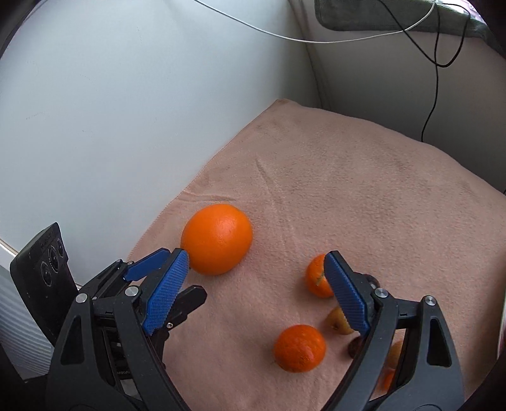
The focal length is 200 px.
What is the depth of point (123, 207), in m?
0.222
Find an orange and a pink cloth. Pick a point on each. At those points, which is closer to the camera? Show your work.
Orange: pixel (217, 237), depth: about 16.0 cm
Pink cloth: pixel (318, 181), depth: about 20.9 cm
Compare the depths: 16.0 < 20.9
Closer to the camera: orange
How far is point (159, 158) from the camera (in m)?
0.235
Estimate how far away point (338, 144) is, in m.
0.228
